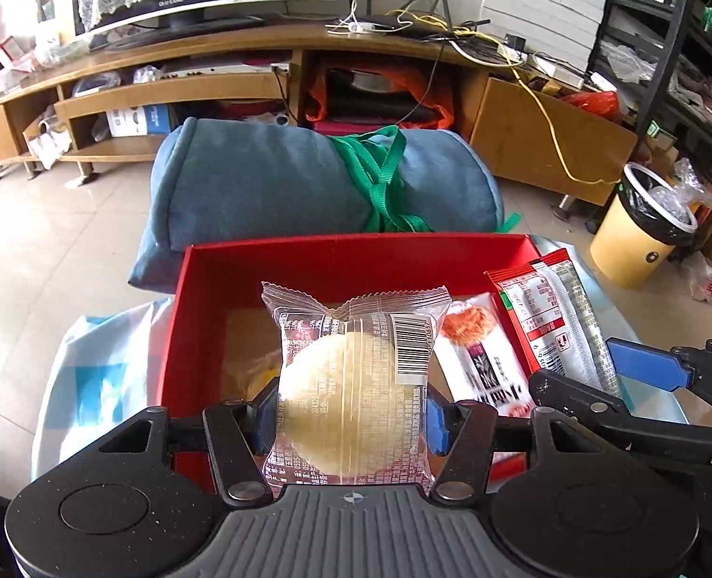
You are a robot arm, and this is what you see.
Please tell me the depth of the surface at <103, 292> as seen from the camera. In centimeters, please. Looks like 60.8 centimeters.
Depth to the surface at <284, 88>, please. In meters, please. 0.630 meters or so.
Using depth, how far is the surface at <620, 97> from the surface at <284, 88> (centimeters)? Looks like 91.8 centimeters.
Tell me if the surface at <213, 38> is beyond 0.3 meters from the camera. yes
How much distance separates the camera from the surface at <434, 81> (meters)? Maybe 0.766 meters.
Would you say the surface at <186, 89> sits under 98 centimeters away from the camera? yes
